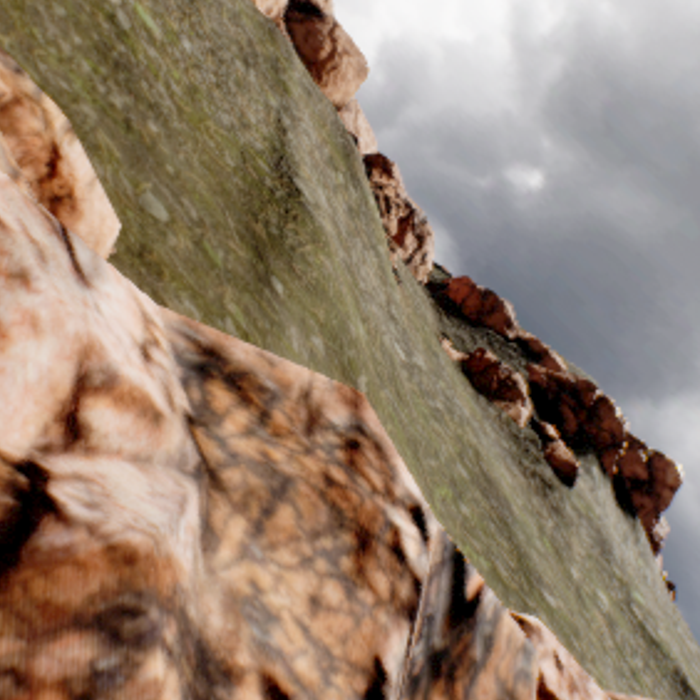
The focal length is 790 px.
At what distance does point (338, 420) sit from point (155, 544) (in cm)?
381

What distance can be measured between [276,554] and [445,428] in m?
39.3

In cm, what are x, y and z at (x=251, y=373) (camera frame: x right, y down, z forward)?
(-102, 19, 824)

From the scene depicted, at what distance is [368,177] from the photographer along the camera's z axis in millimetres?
60925

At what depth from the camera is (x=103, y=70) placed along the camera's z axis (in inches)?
1068

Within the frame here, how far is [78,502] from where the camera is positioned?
4844 mm

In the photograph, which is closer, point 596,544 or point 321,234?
point 321,234

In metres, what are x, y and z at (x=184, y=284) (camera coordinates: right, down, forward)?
(-4.83, -2.03, 23.01)

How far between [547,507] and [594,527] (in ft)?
24.3

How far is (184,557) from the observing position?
223 inches

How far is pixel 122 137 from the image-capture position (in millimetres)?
25569

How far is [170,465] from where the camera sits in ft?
20.8

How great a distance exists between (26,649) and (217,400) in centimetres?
332

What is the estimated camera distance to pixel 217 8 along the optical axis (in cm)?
4564

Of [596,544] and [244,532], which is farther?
[596,544]

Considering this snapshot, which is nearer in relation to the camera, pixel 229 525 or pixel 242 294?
pixel 229 525

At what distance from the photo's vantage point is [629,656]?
49090mm

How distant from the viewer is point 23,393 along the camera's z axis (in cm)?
504

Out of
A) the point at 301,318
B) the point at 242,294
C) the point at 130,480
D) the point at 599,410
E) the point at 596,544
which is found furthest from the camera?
the point at 599,410

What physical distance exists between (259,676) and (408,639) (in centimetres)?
208

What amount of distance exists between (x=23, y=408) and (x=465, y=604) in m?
5.89

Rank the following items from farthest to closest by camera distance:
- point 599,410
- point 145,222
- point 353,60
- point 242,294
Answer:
point 599,410 → point 353,60 → point 242,294 → point 145,222

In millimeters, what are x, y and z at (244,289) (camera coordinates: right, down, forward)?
(-3581, -2182, 26634)
